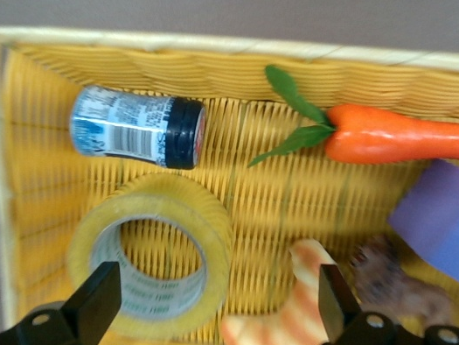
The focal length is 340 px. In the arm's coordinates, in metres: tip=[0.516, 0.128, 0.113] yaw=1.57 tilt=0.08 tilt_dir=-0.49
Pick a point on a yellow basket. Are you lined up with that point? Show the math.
Yellow basket: pixel (298, 195)
Where the gripper would land: (235, 198)
Offset right in the picture ~ 0.050 m
Offset up in the picture ~ 0.002 m
Picture right, in the arm's axes = (cos(yaw), sin(yaw)) = (cos(1.57), sin(1.57)) = (0.001, 1.000)
Picture up, in the arm's axes = (-sin(yaw), cos(yaw)) = (-1.000, 0.001)
Move = offset right * picture right + offset up * picture up = 0.050 * (0.001, 1.000) + 0.002 * (-1.000, 0.001) = (-0.002, 0.050) m
Goal = tip + move = (0.516, 0.128) + (-0.002, 0.050) = (0.514, 0.178) m
Length of the move = sqrt((-0.002)**2 + 0.050**2) = 0.050 m
Lined up (within 0.02 m)? 0.050 >= 0.02, so no
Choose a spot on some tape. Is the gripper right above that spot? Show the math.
Tape: pixel (160, 309)
Where the gripper would land: (235, 198)
Offset right in the picture ~ -0.055 m
Offset up in the picture ~ -0.074 m
Picture right, in the arm's axes = (cos(yaw), sin(yaw)) = (cos(1.57), sin(1.57)) = (0.001, 1.000)
Picture up, in the arm's axes = (-sin(yaw), cos(yaw)) = (-1.000, 0.001)
Move = offset right * picture right + offset up * picture up = -0.055 * (0.001, 1.000) + (-0.074) * (-1.000, 0.001) = (0.074, -0.055) m
Goal = tip + move = (0.516, 0.128) + (0.074, -0.055) = (0.590, 0.073) m
Length of the move = sqrt(0.074**2 + (-0.055)**2) = 0.092 m
Lined up (within 0.02 m)? 0.092 >= 0.02, so no
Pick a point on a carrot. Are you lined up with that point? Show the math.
Carrot: pixel (362, 134)
Where the gripper would land: (235, 198)
Offset right in the picture ~ 0.086 m
Offset up in the picture ~ 0.056 m
Picture right, in the arm's axes = (cos(yaw), sin(yaw)) = (cos(1.57), sin(1.57)) = (0.001, 1.000)
Picture up, in the arm's axes = (-sin(yaw), cos(yaw)) = (-1.000, 0.001)
Move = offset right * picture right + offset up * picture up = 0.086 * (0.001, 1.000) + 0.056 * (-1.000, 0.001) = (-0.056, 0.086) m
Goal = tip + move = (0.516, 0.128) + (-0.056, 0.086) = (0.460, 0.214) m
Length of the move = sqrt((-0.056)**2 + 0.086**2) = 0.103 m
Lined up (within 0.02 m)? 0.103 >= 0.02, so no
